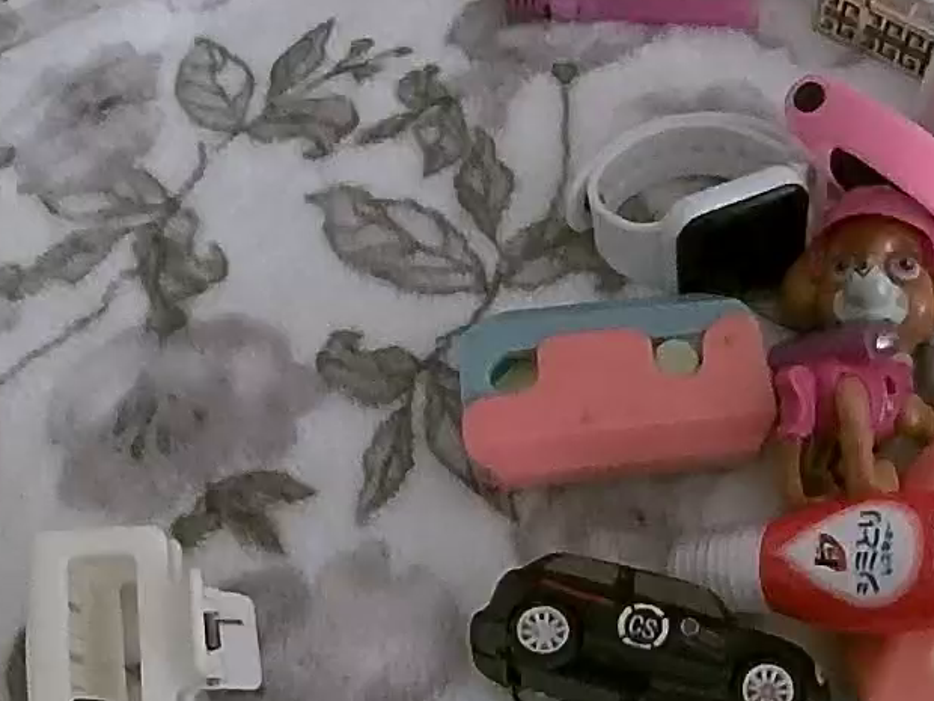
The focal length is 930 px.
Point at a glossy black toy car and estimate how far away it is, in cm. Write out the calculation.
Position in the image: (570, 629)
Endpoints: (474, 616), (829, 699)
Apparent span = sqrt((829 - 474)**2 + (699 - 616)**2) = 365 px
Physical span ~ 7.1 cm
Depth = focal length * physical span / apparent span = 930 * 7.1 / 365 = 18.1 cm
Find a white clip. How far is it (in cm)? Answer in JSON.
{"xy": [134, 629], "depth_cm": 19.1}
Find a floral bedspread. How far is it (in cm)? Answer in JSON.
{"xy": [100, 145], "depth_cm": 26.9}
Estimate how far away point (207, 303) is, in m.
0.243
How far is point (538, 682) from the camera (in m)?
0.181
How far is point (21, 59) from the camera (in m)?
0.288
